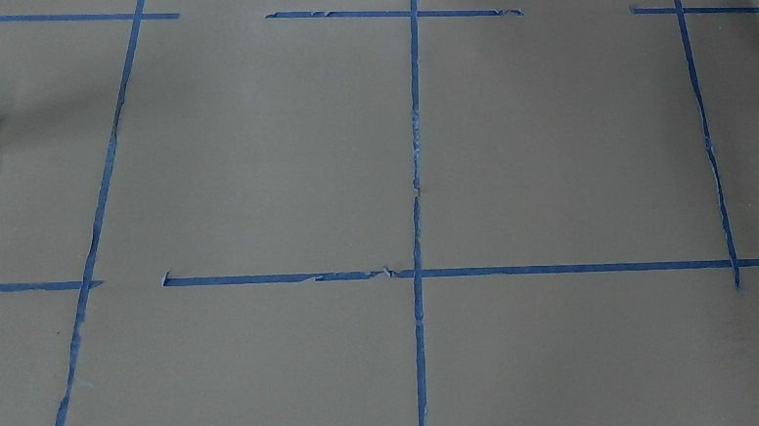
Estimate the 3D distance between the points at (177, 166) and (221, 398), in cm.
30.6
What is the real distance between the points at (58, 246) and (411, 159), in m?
0.448
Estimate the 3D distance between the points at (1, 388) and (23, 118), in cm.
35.2
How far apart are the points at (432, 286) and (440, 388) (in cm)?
12.1
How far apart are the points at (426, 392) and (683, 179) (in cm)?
43.8
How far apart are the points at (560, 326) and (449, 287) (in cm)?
14.3
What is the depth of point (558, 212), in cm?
88.1
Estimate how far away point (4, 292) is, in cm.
80.4
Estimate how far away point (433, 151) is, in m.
0.904
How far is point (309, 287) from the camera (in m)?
0.821
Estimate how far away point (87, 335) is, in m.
0.787
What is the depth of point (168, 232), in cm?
84.3
